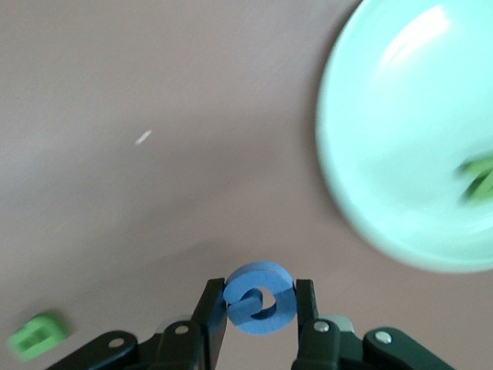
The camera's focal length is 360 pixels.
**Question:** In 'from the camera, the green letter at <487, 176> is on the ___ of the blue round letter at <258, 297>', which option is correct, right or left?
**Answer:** right

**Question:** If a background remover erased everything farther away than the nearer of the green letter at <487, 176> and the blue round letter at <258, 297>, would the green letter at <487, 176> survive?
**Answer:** no

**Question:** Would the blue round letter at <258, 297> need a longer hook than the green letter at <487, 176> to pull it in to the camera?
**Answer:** no

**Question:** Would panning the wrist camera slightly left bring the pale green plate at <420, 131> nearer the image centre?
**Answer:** no

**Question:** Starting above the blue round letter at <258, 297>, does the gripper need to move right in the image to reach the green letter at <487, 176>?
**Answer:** yes

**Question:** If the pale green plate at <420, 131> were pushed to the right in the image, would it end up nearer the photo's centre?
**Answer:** no

